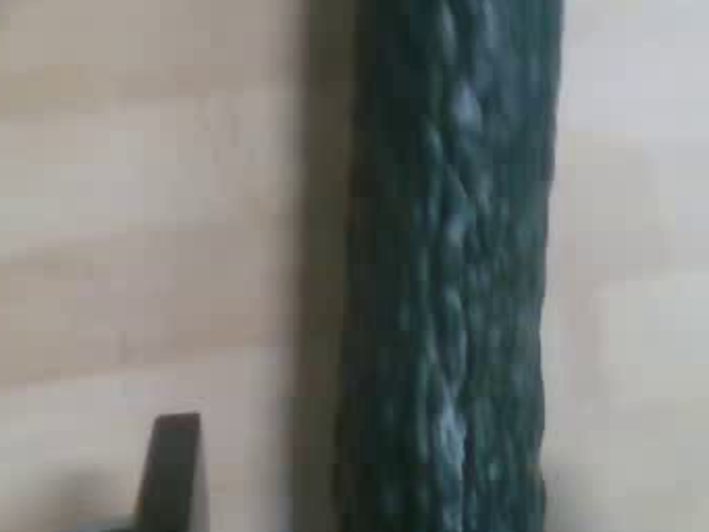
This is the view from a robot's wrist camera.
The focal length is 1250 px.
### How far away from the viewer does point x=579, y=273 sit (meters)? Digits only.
0.248

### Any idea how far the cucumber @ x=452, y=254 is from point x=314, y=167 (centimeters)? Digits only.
4.1

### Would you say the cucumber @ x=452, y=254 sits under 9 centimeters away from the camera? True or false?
False

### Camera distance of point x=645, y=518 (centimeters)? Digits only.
24.2

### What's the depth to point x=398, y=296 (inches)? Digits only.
8.3

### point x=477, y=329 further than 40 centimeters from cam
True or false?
False

